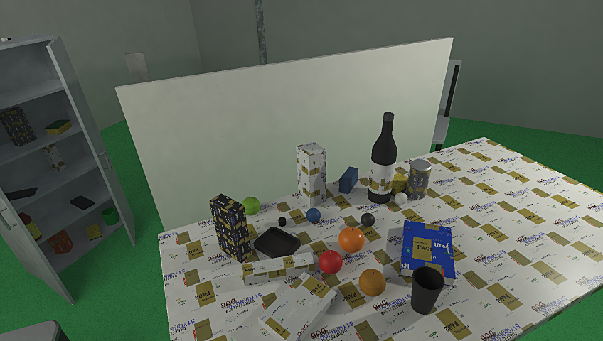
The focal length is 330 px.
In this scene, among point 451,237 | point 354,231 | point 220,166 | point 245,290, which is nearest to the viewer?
point 245,290

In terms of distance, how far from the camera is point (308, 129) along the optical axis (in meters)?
1.388

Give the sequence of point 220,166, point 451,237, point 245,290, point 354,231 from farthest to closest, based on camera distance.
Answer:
point 220,166 → point 451,237 → point 354,231 → point 245,290

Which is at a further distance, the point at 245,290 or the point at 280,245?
the point at 280,245

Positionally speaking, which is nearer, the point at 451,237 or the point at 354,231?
the point at 354,231

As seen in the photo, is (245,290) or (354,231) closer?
(245,290)

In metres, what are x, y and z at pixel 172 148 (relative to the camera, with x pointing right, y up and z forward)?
(-0.466, 0.078, 1.182)

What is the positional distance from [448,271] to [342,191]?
43.0 cm

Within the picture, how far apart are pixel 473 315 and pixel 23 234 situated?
5.679 ft

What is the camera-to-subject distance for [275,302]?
748 millimetres

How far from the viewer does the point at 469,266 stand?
0.851 metres

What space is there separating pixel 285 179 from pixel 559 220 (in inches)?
38.62

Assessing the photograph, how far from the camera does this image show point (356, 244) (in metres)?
0.864

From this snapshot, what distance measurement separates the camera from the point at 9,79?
159.2 cm

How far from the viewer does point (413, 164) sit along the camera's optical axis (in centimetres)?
104.6

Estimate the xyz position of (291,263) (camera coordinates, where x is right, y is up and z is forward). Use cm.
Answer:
(-2.6, -23.5, 82.8)

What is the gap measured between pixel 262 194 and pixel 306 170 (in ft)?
1.632

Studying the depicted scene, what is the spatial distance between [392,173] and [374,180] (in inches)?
2.33

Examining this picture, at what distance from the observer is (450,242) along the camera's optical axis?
884mm

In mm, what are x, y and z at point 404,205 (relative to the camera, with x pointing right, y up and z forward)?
(337, -115, 1065)

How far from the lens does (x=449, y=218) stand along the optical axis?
3.303 feet

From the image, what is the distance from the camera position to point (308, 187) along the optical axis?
103.1cm

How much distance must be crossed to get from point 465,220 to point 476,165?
0.349 metres
